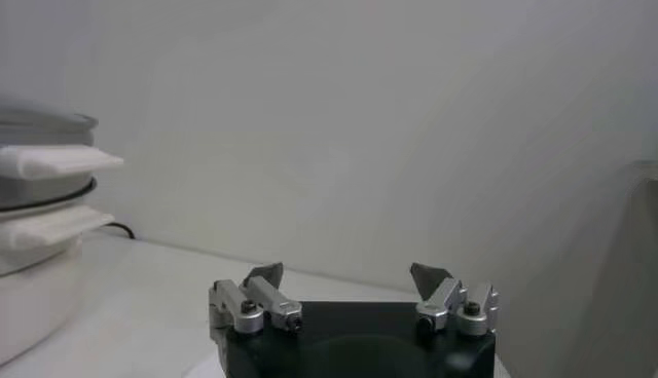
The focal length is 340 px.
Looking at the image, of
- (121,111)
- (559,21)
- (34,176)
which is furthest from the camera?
(121,111)

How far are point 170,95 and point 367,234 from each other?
42.3cm

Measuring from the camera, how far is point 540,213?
21.98 inches

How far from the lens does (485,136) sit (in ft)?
1.783

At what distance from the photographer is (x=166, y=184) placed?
0.615m

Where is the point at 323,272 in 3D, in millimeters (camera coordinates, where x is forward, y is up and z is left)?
(616, -140, 15)

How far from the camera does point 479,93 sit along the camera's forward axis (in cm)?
53.2

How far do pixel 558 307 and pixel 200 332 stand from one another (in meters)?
0.582

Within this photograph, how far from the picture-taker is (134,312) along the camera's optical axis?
403 millimetres

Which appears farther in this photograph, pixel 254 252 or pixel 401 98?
pixel 254 252

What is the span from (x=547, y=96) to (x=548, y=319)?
0.383m

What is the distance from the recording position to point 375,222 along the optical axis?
59.0 centimetres

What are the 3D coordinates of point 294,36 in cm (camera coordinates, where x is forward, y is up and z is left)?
(54.7, 25.8, 6.0)

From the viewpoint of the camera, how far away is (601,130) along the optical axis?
1.725 feet

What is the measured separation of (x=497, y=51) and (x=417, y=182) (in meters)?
0.233

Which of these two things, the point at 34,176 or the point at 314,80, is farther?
the point at 314,80

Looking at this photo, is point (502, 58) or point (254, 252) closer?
point (502, 58)

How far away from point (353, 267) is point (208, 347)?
30.3 cm

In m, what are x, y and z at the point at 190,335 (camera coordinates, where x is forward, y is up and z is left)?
(0.377, -0.157, 0.158)

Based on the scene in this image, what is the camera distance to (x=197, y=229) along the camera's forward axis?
0.625 meters

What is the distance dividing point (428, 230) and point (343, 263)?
0.522ft

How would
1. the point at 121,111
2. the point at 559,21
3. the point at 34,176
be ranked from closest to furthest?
the point at 34,176 < the point at 559,21 < the point at 121,111

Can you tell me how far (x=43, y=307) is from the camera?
311mm
